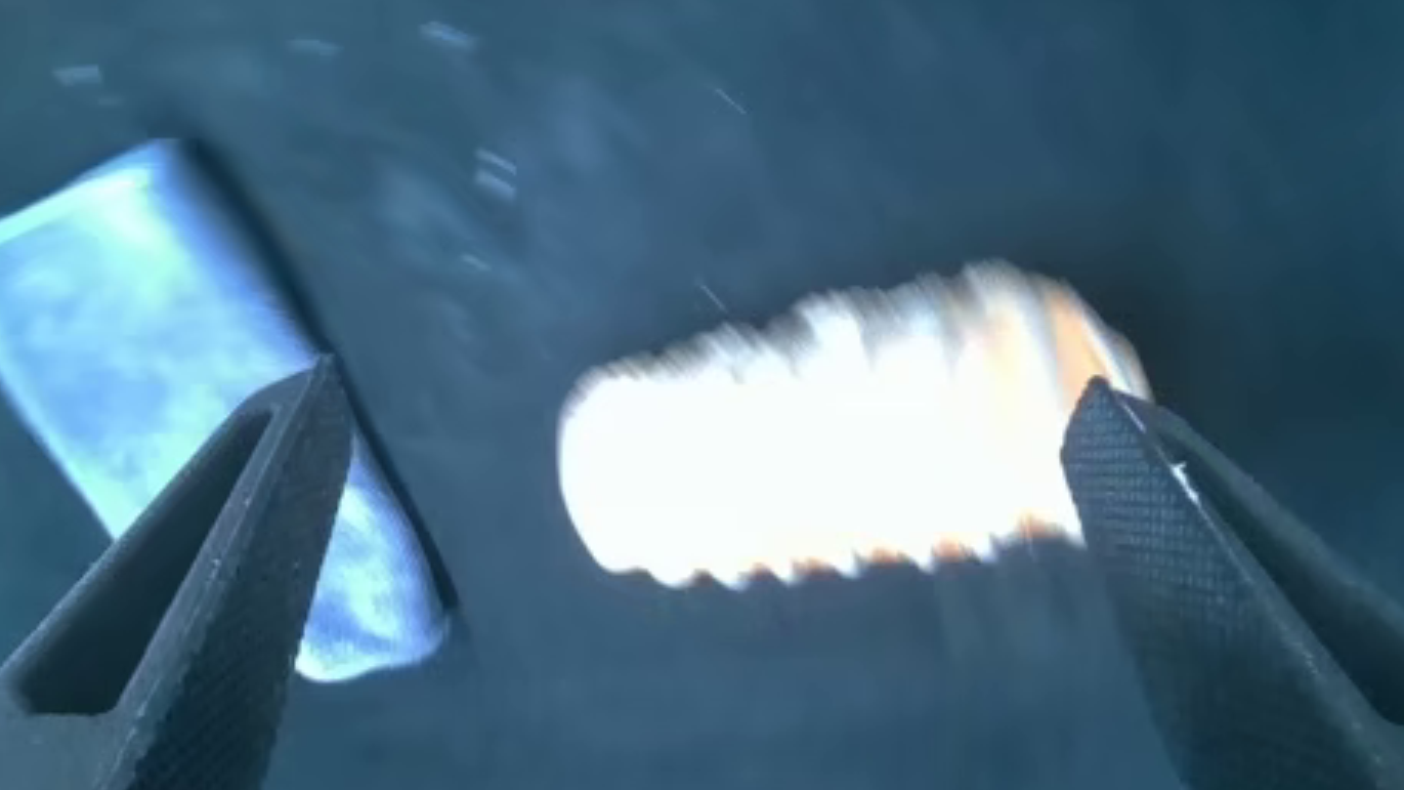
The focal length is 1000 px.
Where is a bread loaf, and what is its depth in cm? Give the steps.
Position in the image: (840, 462)
Opposite edges: (826, 296), (877, 559)
Apparent size = sqrt((877 - 826)**2 + (559 - 296)**2) = 268 px
True size ~ 6.8 cm
Distance from the camera = focal length * true size / apparent size = 1000 * 6.8 / 268 = 25.4 cm
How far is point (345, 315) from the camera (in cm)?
29.5
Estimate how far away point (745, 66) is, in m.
0.224
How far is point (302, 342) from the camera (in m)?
0.297
